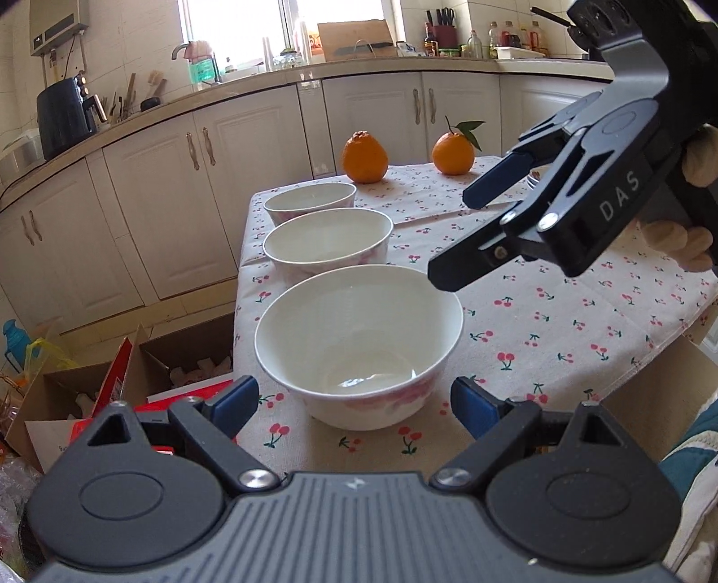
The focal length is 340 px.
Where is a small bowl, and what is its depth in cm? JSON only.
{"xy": [313, 243], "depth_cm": 31.2}
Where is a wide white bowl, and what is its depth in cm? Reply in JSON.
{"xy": [362, 341], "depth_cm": 21.8}
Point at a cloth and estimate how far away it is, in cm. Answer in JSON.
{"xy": [557, 341], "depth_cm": 20.8}
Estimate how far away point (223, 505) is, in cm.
4.8
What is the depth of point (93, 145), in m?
0.81
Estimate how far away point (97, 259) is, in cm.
105.0
